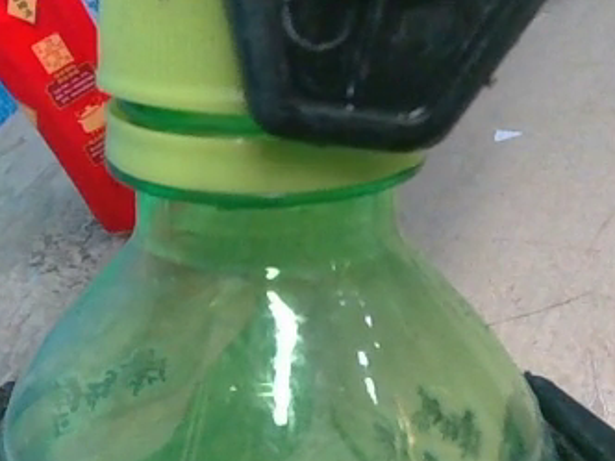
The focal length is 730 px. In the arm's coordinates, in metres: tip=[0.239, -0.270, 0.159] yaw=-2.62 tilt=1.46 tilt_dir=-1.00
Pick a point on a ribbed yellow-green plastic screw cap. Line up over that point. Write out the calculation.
Ribbed yellow-green plastic screw cap: pixel (165, 36)
Going straight down, the gripper lands at: (274, 418)
Offset right in the picture ≈ 0.015 m, ignoring height (the point only appears left of the landing spot because of the viewpoint)
Offset up in the picture ≈ -0.005 m, ignoring height (the point only appears above the landing spot because of the viewpoint)
Picture right, in the arm's axes = (cos(yaw), sin(yaw)) = (cos(-2.62), sin(-2.62)) = (-0.867, -0.498)
Picture up, in the arm's axes = (-sin(yaw), cos(yaw)) = (0.498, -0.867)
Move = offset right × picture right + offset up × picture up = 0.015 × (-0.867, -0.498) + (-0.005) × (0.498, -0.867) = (-0.015, -0.003) m
Goal = tip + move = (0.239, -0.270) + (-0.015, -0.003) = (0.224, -0.273) m
Length of the move = √((-0.015)² + (-0.003)²) = 0.015 m
Already lined up (within 0.02 m)? 0.015 < 0.02, so yes
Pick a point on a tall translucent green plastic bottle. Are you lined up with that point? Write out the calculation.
Tall translucent green plastic bottle: pixel (267, 426)
Going straight down, the gripper lands at: (274, 418)
Offset right in the picture ≈ 0.011 m
Offset up in the picture ≈ -0.021 m
Picture right, in the arm's axes = (cos(yaw), sin(yaw)) = (cos(-2.62), sin(-2.62)) = (-0.867, -0.498)
Picture up, in the arm's axes = (-sin(yaw), cos(yaw)) = (0.498, -0.867)
Move = offset right × picture right + offset up × picture up = 0.011 × (-0.867, -0.498) + (-0.021) × (0.498, -0.867) = (-0.020, 0.013) m
Goal = tip + move = (0.239, -0.270) + (-0.020, 0.013) = (0.219, -0.257) m
Length of the move = √((-0.020)² + 0.013²) = 0.024 m
Lined up (within 0.02 m)? 0.024 ≥ 0.02, so no
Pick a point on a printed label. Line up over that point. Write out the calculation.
Printed label: pixel (36, 65)
Going straight down, the gripper lands at: (274, 418)
Offset right in the picture ≈ -0.142 m
Offset up in the picture ≈ 0.272 m
Picture right, in the arm's axes = (cos(yaw), sin(yaw)) = (cos(-2.62), sin(-2.62)) = (-0.867, -0.498)
Picture up, in the arm's axes = (-sin(yaw), cos(yaw)) = (0.498, -0.867)
Move = offset right × picture right + offset up × picture up = -0.142 × (-0.867, -0.498) + 0.272 × (0.498, -0.867) = (0.259, -0.165) m
Goal = tip + move = (0.239, -0.270) + (0.259, -0.165) = (0.498, -0.435) m
Length of the move = √(0.259² + (-0.165)²) = 0.307 m
Already lined up (within 0.02 m)? 0.307 ≥ 0.02, so no
